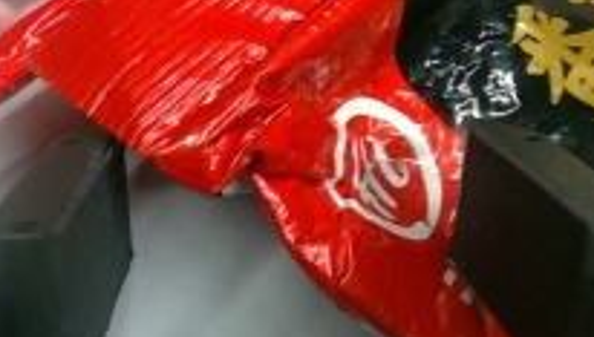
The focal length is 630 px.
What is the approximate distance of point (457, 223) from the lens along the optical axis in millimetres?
93

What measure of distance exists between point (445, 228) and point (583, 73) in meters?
0.049

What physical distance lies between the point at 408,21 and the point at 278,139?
39 mm

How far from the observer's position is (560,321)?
0.230ft

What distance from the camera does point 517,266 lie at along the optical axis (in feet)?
0.255

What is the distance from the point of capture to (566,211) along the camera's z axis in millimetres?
70

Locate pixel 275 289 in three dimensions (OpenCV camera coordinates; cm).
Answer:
(-0.4, 2.2, 11.0)

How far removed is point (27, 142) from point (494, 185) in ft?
0.245

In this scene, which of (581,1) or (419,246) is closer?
(419,246)

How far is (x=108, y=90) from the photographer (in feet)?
0.283

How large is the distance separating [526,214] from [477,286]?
0.015m

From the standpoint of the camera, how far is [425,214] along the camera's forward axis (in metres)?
0.096

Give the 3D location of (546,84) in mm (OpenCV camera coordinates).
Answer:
(45, -15, 118)

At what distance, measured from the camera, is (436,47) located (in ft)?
0.380

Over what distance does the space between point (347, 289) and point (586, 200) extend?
33mm

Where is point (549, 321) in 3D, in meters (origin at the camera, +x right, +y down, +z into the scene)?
(0.029, 0.017, 0.072)

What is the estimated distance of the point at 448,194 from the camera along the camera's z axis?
0.328 feet

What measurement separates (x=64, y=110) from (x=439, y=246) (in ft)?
0.220

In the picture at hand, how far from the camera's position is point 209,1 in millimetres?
96

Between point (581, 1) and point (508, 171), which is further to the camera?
point (581, 1)
